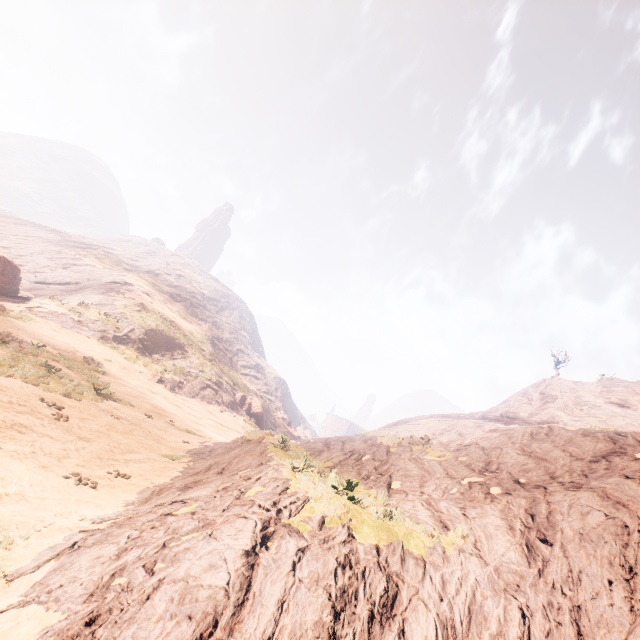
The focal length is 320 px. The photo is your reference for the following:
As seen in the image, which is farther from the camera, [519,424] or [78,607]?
[519,424]

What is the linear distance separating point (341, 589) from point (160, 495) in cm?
530

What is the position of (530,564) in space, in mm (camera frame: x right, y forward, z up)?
(4034, 6133, -4686)

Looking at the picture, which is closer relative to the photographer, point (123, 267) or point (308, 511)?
point (308, 511)

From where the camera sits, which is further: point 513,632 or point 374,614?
point 513,632

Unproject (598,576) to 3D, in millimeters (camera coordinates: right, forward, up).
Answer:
(5052, 5805, -4653)

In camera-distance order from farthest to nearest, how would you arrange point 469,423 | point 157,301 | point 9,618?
point 157,301 → point 469,423 → point 9,618

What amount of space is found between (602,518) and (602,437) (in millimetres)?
4422

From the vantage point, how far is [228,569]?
424 centimetres

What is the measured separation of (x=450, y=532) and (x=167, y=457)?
9654 millimetres

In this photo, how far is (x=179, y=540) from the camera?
4.77m

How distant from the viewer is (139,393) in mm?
21781

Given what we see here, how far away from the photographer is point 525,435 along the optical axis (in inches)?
456

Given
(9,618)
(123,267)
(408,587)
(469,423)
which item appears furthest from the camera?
(123,267)

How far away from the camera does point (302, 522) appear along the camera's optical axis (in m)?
5.39

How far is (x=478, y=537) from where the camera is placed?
21.5 ft

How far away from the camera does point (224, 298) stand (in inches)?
3046

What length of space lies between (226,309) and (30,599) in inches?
2856

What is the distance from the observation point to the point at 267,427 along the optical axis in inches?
1843

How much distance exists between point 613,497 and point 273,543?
740cm

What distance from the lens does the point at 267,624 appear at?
150 inches

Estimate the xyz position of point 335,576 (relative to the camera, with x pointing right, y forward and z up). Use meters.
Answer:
(0.22, 4.63, -3.71)

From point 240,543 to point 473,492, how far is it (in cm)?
631
